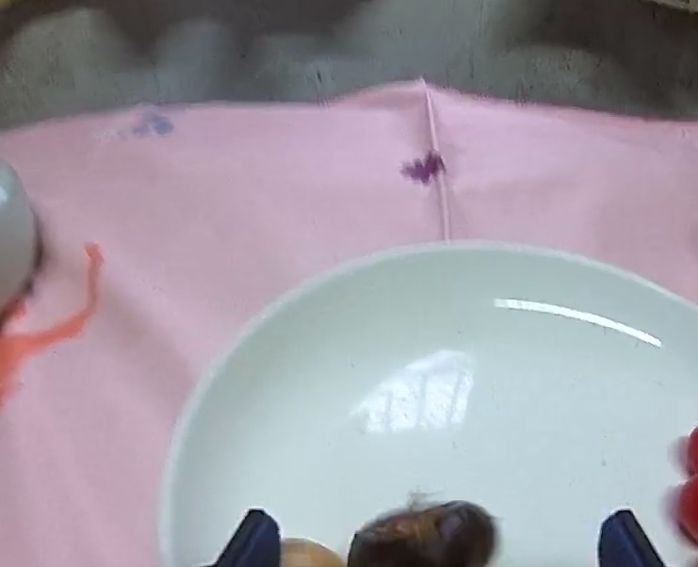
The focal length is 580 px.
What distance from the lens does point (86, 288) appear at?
0.945ft

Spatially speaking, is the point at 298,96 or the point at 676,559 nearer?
the point at 676,559

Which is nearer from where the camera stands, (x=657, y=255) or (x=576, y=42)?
(x=657, y=255)

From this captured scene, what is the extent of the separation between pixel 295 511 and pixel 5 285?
0.669 ft

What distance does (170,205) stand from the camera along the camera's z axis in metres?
0.342

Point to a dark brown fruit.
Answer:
[424, 548]

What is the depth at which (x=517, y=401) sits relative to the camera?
9.07 inches

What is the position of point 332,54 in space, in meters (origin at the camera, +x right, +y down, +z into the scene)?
(-0.035, -0.358, 0.856)

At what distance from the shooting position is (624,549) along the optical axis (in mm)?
90

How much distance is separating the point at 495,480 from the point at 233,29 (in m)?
0.817

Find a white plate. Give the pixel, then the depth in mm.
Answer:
(531,333), 252 mm

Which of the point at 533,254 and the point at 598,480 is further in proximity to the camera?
the point at 533,254

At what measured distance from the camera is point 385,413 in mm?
226

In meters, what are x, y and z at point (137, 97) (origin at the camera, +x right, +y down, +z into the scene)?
(-0.352, -0.311, 0.879)

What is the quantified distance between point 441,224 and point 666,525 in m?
0.200

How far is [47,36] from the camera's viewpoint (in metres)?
0.800

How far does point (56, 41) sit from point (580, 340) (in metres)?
0.921

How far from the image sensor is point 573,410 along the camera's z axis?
0.742 ft

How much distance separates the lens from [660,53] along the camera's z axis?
82.3 cm
